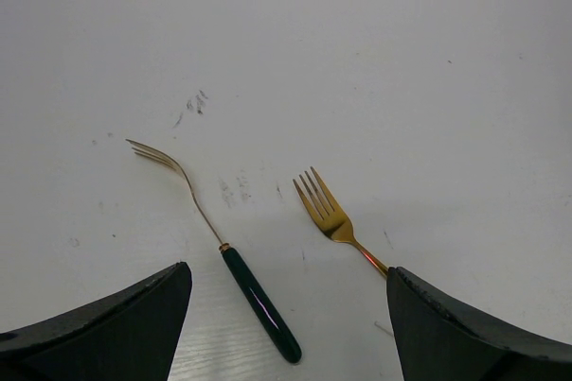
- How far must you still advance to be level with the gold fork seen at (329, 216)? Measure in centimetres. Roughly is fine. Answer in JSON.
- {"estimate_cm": 10}
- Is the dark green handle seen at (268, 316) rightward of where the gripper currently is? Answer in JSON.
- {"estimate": false}
